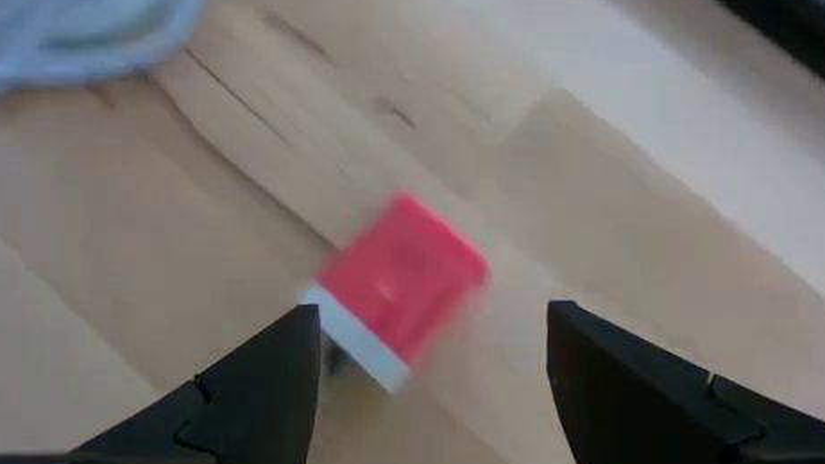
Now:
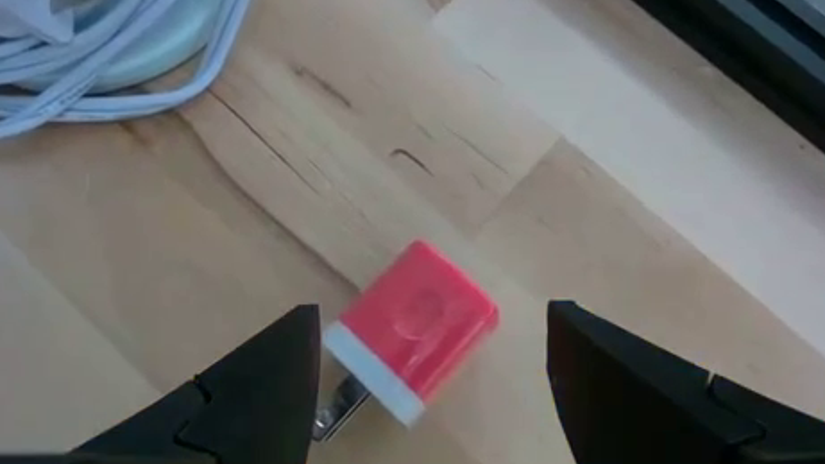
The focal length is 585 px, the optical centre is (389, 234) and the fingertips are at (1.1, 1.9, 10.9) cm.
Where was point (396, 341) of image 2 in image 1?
[380, 305]
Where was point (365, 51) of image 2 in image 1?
out of view
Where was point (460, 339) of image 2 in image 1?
[449, 301]
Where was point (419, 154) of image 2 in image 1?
[402, 107]
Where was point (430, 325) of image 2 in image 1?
[416, 287]
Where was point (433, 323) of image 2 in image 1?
[420, 285]
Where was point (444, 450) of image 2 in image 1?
[432, 417]
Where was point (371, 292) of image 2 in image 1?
[351, 252]
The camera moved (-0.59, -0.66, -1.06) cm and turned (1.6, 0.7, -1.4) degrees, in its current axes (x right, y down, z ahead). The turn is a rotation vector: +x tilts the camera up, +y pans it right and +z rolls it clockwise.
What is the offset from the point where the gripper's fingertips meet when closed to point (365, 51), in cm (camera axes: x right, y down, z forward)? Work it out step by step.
In image 1: out of view, so can't triangulate
Estimated depth ~ 17.4 cm
Right of the camera = (x - centre x) * depth / focal length = (365 - 389) * 17.4 / 585 = -0.7 cm
Down from the camera = (y - centre y) * depth / focal length = (51 - 234) * 17.4 / 585 = -5.4 cm
From the fingertips = (right, down, depth) - fingertips = (-0.7, -5.4, 17.4) - (1.1, 1.9, 10.9) = (-1.8, -7.3, 6.5) cm
Is that point where the fingertips would close? no
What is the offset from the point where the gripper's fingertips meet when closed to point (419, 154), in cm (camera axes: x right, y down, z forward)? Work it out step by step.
In image 1: (402, 107)
Lens distortion: small
Corrected for the turn = (402, 107) rotated by (-1.6, -0.7, 1.4) degrees = (398, 124)
Shift in y = 124 - 154 = -30 px
Pixels from centre = 124 - 234 = -110 px
Depth = (focal length * move down - pixels from centre * move ahead) / shift = (585 * (-0.66) - (-110) * (-1.06)) / (-30) = (-386.1 - 116.6) / (-30) = -502.7 / (-30) = 16.8 cm
Right of the camera = (x - centre x) * depth / focal length = (419 - 389) * 16.8 / 585 = 0.9 cm
Down from the camera = (y - centre y) * depth / focal length = (154 - 234) * 16.8 / 585 = -2.3 cm
From the fingertips = (right, down, depth) - fingertips = (0.9, -2.3, 16.8) - (1.1, 1.9, 10.9) = (-0.2, -4.2, 5.9) cm
Is that point where the fingertips would close? no
